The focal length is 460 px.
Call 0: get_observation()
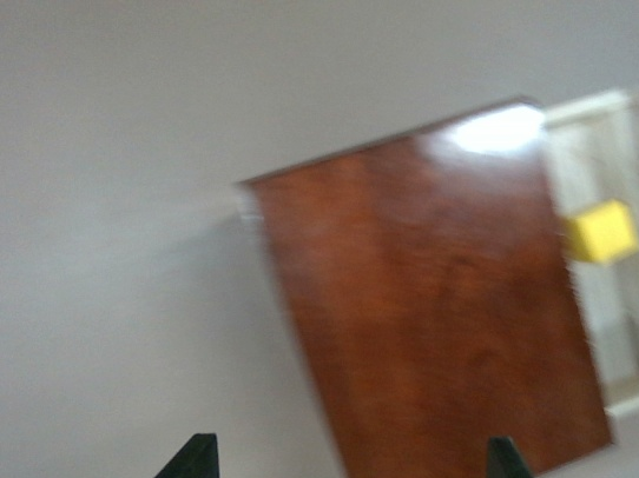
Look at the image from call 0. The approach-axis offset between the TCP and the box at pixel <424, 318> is 237 mm.
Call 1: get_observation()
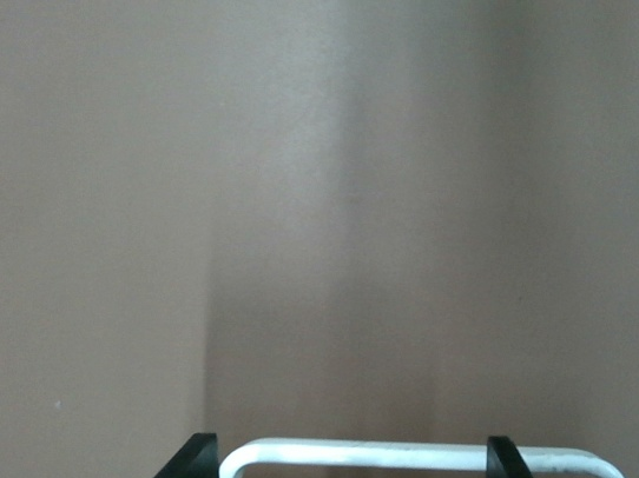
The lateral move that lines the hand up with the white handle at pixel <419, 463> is 28 mm right.
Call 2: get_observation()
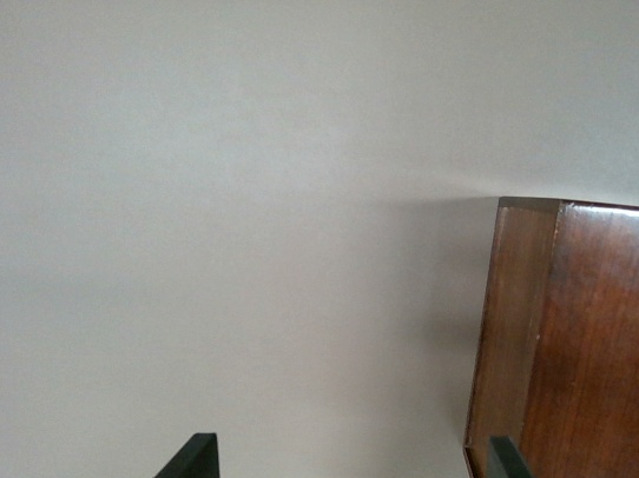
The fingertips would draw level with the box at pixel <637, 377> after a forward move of 219 mm.
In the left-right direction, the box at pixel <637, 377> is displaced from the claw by 227 mm right.
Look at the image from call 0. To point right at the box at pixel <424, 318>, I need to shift 48 mm right and 15 mm up.
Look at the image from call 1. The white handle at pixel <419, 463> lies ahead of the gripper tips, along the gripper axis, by 43 mm.
